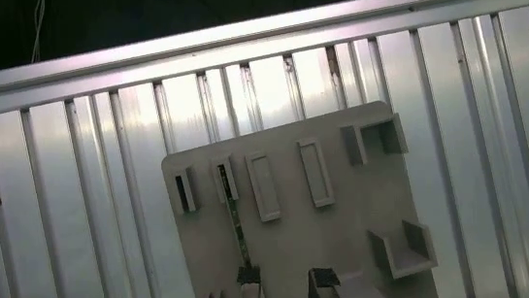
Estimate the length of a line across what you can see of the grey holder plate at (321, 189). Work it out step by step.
True size ≈ 20.4 cm
Edges: (188, 267), (414, 208)
Size in pixels = √((414 - 188)² + (267 - 208)²) = 234 px
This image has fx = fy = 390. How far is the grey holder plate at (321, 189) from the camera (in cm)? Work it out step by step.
Distance = focal length × true size / size in pixels = 390 × 20.4 / 234 = 34.0 cm
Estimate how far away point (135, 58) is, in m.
0.34
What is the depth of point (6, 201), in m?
0.34
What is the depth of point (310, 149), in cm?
32.9
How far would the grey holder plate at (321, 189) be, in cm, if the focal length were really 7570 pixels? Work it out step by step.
Distance = focal length × true size / size in pixels = 7570 × 20.4 / 234 = 659.9 cm
